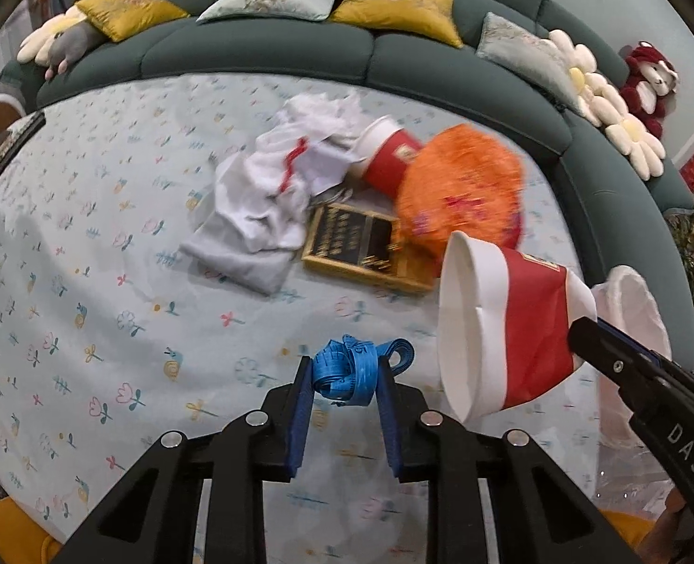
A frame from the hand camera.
Tell me which of the spot at column 234, row 469 and the spot at column 152, row 393 is more distant from the lens. Tell me briefly.
Farther: the spot at column 152, row 393
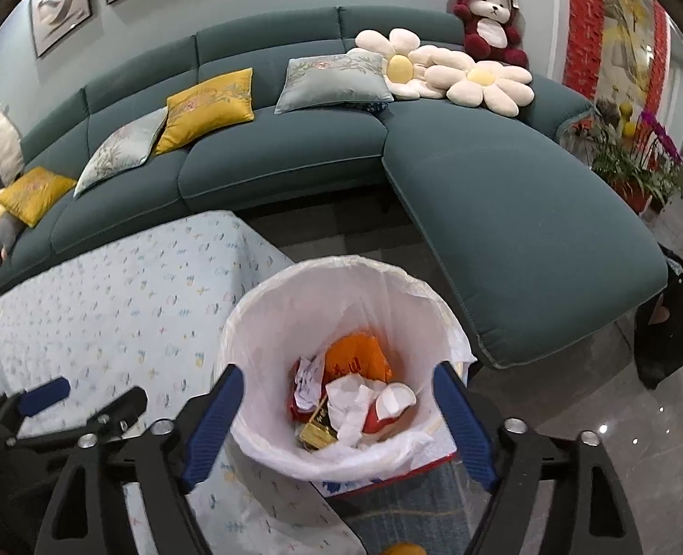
Tell me which of the spot at column 255, row 473 and the spot at column 370, row 329 is more distant from the lens. Tell me briefly.
Farther: the spot at column 370, row 329
